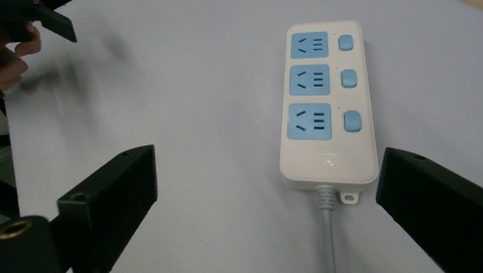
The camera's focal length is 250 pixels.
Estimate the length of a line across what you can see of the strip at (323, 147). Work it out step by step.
True size ≈ 7.0 cm
Edges: (280, 152), (375, 142)
Size in the image = √((375 - 280)² + (152 - 142)²) = 96 px
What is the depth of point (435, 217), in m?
0.071
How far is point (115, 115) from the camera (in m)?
0.290
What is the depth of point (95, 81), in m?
0.325
